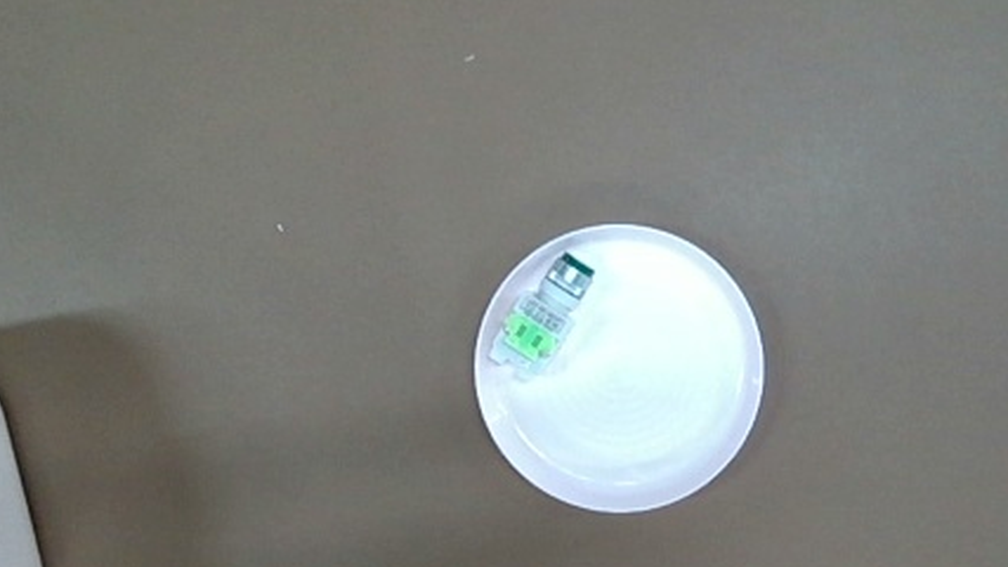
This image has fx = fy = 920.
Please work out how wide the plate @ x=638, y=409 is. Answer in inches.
I'd put it at 7.3 inches.
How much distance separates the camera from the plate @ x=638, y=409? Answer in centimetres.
Close to 59.9 centimetres.
